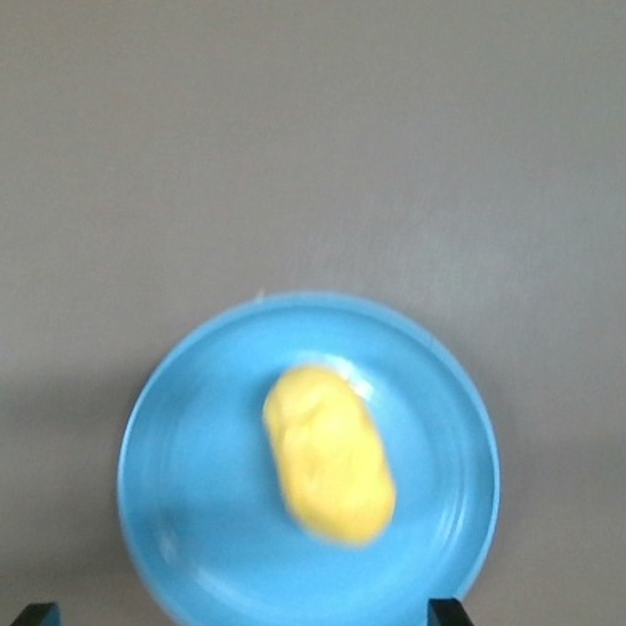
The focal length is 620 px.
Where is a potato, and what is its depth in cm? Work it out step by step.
Position in the image: (328, 456)
Edge pixels: (304, 366), (353, 544)
Span in the image = √((353 − 304)² + (544 − 366)²) = 185 px
Actual span ≈ 9.0 cm
Distance = focal length × actual span ÷ span in the image = 620 × 9.0 ÷ 185 = 30.2 cm
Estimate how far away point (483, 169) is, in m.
0.329
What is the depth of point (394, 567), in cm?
33.9
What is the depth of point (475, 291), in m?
0.334
